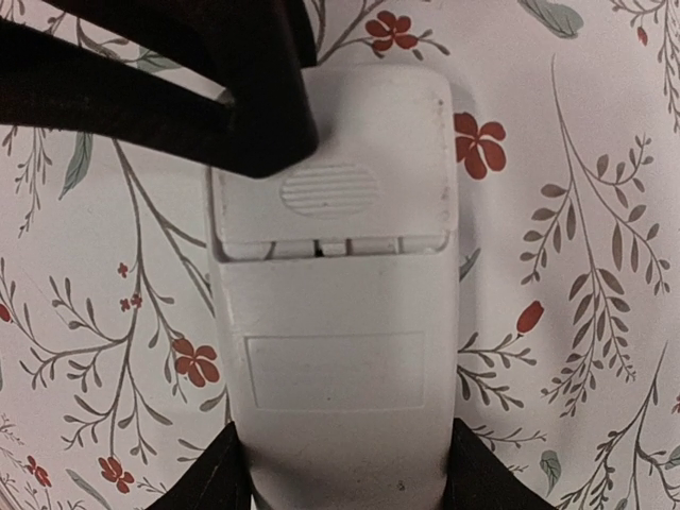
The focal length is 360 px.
Question: Tell me how far into the scene the spot at (633, 271) sits, measured from the camera.
A: 40 millimetres
B: 85 millimetres
Answer: B: 85 millimetres

Question: I'd like the distance from the camera to the spot at (53, 286).
A: 52 millimetres
B: 94 millimetres
Answer: B: 94 millimetres

Question: If I drew a straight line from the spot at (128, 168) to the spot at (53, 286), how long would it be?
A: 88 millimetres
B: 29 millimetres
C: 51 millimetres
D: 153 millimetres
Answer: C: 51 millimetres

Question: Find the real distance, not the image one, between the spot at (91, 46) and the spot at (592, 316).
A: 57 millimetres
B: 32 millimetres
C: 173 millimetres
D: 99 millimetres
Answer: C: 173 millimetres

Question: Say whether the spot at (91, 46) is located less than 200 millimetres from the camera that shot this.
A: Yes
B: No
Answer: A: Yes

Question: Camera-to-spot at (134, 287) range?
A: 93 millimetres
B: 174 millimetres
Answer: A: 93 millimetres

Question: How far back from the lens is the spot at (128, 168)?
A: 36 millimetres
B: 137 millimetres
C: 88 millimetres
D: 56 millimetres
Answer: C: 88 millimetres

